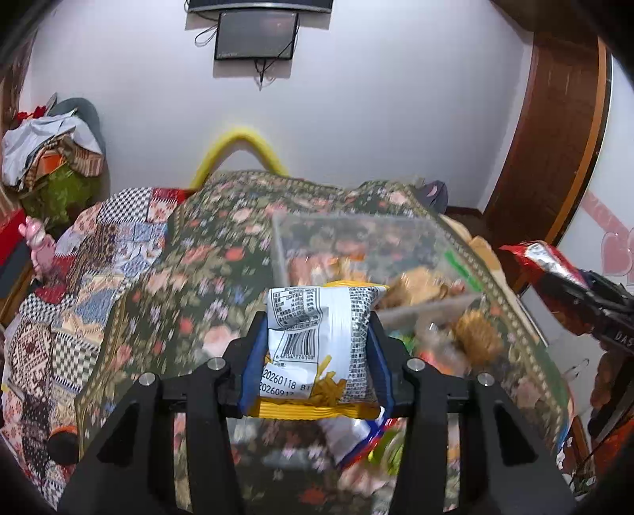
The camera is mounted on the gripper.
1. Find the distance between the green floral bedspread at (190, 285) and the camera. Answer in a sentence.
Relative to the camera, the green floral bedspread at (190, 285) sits at a depth of 29.6 centimeters.
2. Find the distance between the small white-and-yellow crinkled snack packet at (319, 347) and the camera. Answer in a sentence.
Relative to the camera, the small white-and-yellow crinkled snack packet at (319, 347) sits at a depth of 9.8 centimeters.
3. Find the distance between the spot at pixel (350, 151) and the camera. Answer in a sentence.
Relative to the camera, the spot at pixel (350, 151) sits at a depth of 141.5 centimeters.
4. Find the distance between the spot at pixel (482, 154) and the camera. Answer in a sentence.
Relative to the camera, the spot at pixel (482, 154) sits at a depth of 158.8 centimeters.
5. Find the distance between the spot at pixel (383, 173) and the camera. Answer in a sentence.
Relative to the camera, the spot at pixel (383, 173) sits at a depth of 157.0 centimeters.
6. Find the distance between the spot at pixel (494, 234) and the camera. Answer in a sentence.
Relative to the camera, the spot at pixel (494, 234) sits at a depth of 180.1 centimeters.
